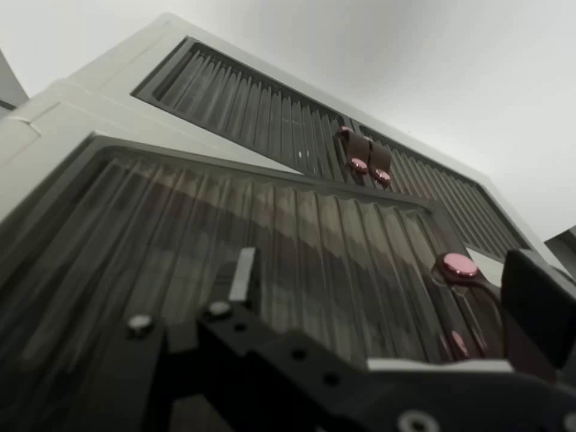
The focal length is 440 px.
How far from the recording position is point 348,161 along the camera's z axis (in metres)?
0.393

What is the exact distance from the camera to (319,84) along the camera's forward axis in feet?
1.753

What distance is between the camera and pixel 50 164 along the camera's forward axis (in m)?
0.212

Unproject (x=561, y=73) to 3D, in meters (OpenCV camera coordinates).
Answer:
(0.326, -0.170, 0.518)

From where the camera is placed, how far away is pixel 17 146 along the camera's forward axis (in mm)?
212

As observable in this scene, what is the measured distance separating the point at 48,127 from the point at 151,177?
0.187 ft

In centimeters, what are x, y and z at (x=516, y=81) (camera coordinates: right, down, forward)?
(27.6, -16.2, 52.5)

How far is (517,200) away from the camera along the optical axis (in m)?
0.610

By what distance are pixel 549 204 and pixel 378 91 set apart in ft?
0.988

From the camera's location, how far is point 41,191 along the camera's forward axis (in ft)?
0.646

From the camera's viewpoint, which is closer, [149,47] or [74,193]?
[74,193]

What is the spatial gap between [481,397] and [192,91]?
0.329 meters

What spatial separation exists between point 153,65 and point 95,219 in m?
0.204

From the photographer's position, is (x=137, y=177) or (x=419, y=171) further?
(x=419, y=171)

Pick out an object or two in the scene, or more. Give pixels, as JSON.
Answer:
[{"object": "door", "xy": [201, 240]}]

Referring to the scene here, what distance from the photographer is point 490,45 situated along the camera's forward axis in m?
0.505

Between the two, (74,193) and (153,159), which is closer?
(74,193)

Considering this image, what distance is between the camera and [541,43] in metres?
0.501
